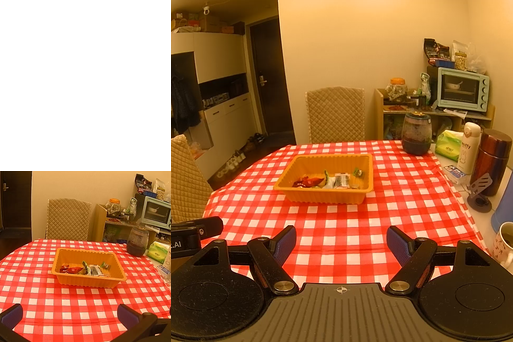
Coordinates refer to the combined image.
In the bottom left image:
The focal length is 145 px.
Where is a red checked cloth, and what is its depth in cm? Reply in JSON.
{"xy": [66, 302], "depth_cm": 47.7}
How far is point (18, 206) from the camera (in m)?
2.941
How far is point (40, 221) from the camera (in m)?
1.611
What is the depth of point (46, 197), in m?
1.467
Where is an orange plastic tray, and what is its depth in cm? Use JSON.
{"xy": [118, 267], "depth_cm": 57.4}
